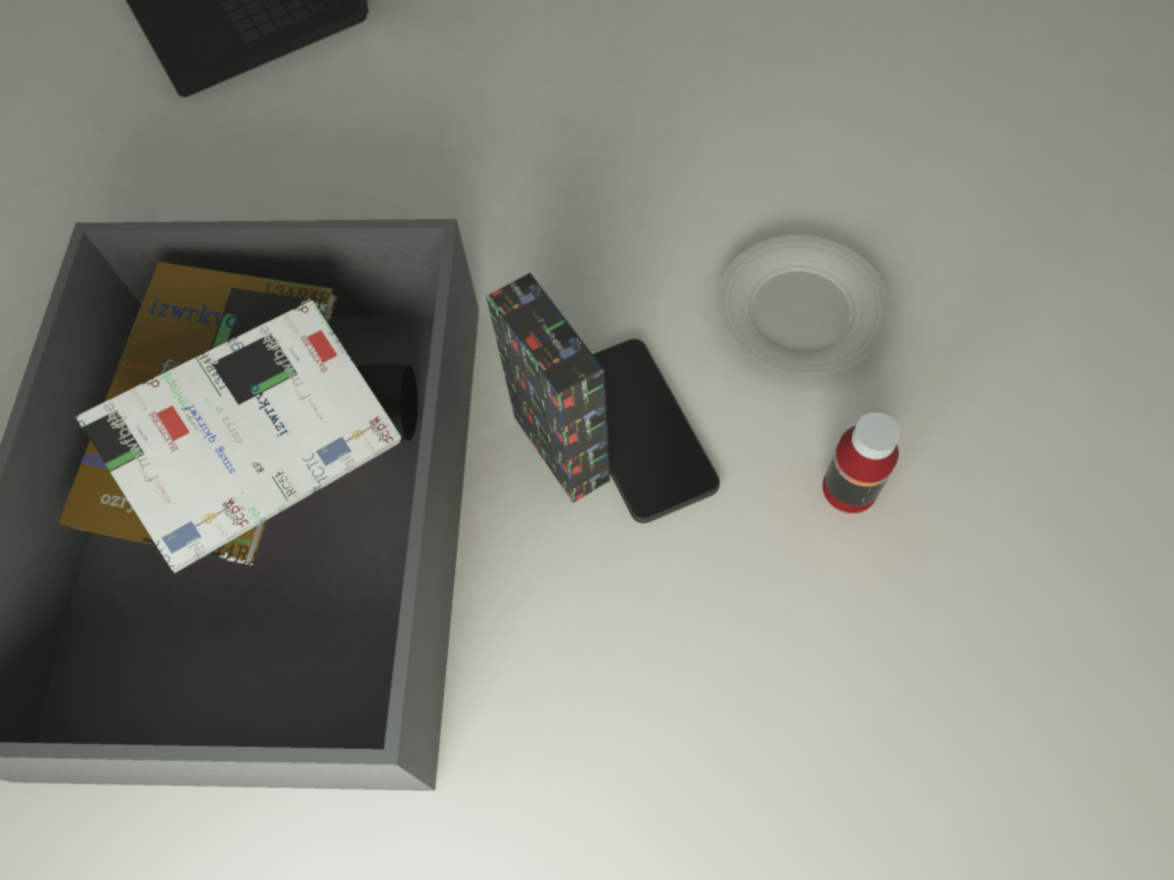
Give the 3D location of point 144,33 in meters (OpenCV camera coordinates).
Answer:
(-0.466, -0.428, 1.003)

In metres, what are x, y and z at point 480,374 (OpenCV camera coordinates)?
(-0.090, -0.056, 0.806)

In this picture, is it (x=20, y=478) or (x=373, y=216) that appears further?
(x=373, y=216)

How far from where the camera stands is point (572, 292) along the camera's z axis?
0.840 metres

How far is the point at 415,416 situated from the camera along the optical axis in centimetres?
77.8

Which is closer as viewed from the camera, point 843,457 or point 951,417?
point 843,457

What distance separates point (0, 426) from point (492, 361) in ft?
1.370

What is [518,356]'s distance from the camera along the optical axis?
0.642 meters

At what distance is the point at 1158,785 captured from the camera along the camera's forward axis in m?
0.637

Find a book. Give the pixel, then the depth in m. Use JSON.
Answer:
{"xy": [239, 433], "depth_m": 0.657}

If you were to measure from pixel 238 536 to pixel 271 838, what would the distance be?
20.6 centimetres

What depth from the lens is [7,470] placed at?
65.1 cm

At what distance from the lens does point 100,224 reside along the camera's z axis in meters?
0.743

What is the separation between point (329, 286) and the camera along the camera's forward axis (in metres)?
0.797

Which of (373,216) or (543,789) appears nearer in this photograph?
(543,789)

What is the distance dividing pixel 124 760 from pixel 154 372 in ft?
0.937

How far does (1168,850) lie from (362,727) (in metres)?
0.543

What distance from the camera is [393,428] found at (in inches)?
27.16

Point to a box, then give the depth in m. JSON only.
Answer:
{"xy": [553, 385], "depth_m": 0.598}
